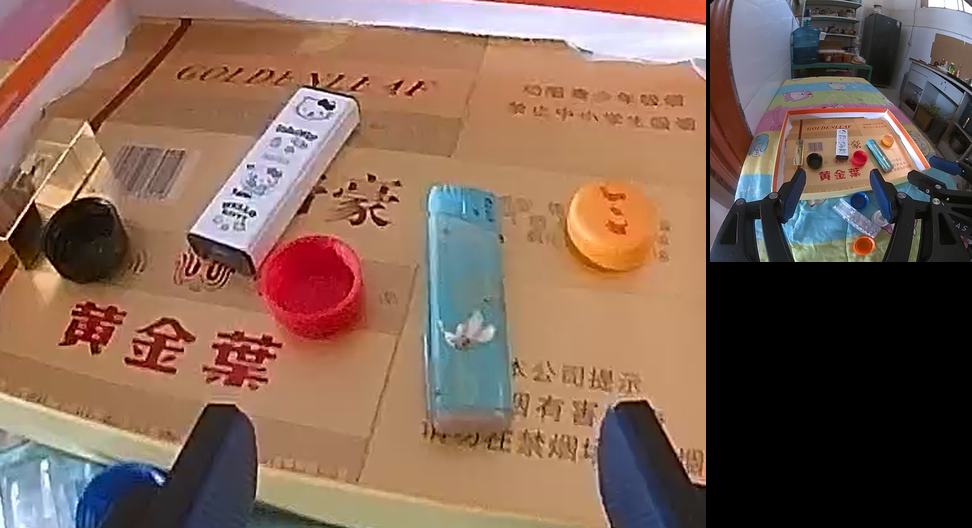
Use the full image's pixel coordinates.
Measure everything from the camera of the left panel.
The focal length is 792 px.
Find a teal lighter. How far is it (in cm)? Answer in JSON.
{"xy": [468, 305], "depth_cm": 22.5}
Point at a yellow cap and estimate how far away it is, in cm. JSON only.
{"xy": [613, 226], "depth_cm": 24.3}
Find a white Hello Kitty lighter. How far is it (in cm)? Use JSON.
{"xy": [278, 179], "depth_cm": 26.2}
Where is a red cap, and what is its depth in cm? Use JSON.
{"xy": [314, 285], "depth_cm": 24.4}
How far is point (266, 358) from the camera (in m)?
0.231
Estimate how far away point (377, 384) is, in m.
0.224
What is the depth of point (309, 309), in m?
0.239
